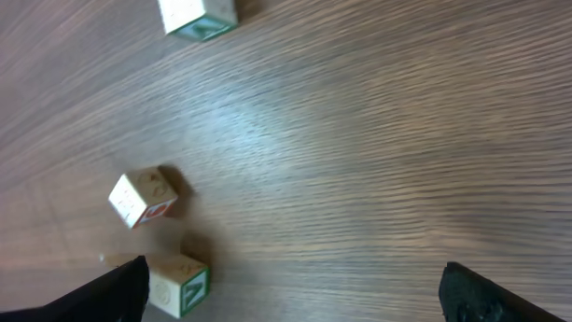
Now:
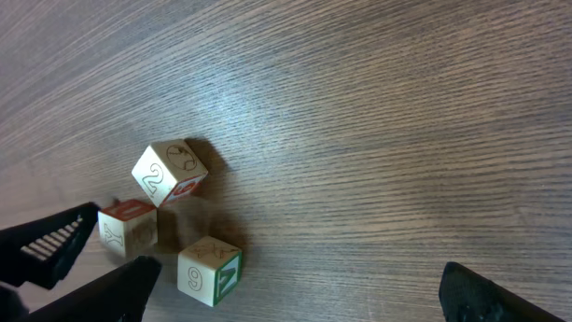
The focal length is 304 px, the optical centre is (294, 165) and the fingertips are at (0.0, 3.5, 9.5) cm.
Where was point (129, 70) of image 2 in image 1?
[111, 105]
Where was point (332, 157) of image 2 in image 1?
[278, 184]
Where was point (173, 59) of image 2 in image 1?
[146, 96]
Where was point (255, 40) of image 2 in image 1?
[212, 82]
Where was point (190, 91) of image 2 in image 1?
[161, 125]
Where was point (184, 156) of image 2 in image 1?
[154, 183]
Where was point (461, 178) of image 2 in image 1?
[381, 205]
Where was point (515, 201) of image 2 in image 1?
[425, 224]
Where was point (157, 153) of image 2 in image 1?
[129, 181]
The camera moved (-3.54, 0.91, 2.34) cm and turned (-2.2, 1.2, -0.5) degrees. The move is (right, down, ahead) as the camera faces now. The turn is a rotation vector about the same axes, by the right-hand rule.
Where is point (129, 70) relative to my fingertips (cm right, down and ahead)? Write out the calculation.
Same point in image 1: (111, 105)
Lens distortion: small
Corrected for the turn = (111, 105) rotated by (2.2, -1.2, 0.5) degrees = (101, 90)
Shift in x = 101 - 129 = -28 px
Pixels from centre = 101 - 294 = -193 px
Depth = (focal length · move right - pixels from centre · move ahead) / shift = (304 · (-3.54) - (-193) · 2.34) / (-28) = (-1076.16 - (-451.62)) / (-28) = -624.54 / (-28) = 22.3 cm
Right of the camera ≈ -12.2 cm
Down from the camera ≈ -7.1 cm
Offset = (right, down, depth) - fingertips = (-12.2, -7.1, 22.3) - (0.0, 3.5, 9.5) = (-12.2, -10.6, 12.8) cm
Would the fingertips close on that exact spot? no
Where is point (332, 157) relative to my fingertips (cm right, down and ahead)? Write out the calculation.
Same point in image 1: (278, 184)
Lens distortion: small
Corrected for the turn = (278, 184) rotated by (2.2, -1.2, 0.5) degrees = (272, 172)
Shift in x = 272 - 332 = -60 px
Pixels from centre = 272 - 294 = -22 px
Depth = (focal length · move right - pixels from centre · move ahead) / shift = (304 · (-3.54) - (-22) · 2.34) / (-60) = (-1076.16 - (-51.48)) / (-60) = -1024.68 / (-60) = 17.1 cm
Right of the camera = (x - centre x) · depth / focal length = (332 - 294) · 17.1 / 304 = 2.1 cm
Down from the camera = (y - centre y) · depth / focal length = (157 - 165) · 17.1 / 304 = -0.5 cm
Offset = (right, down, depth) - fingertips = (2.1, -0.5, 17.1) - (0.0, 3.5, 9.5) = (2.1, -4.0, 7.6) cm
Would the fingertips close on that exact spot? no
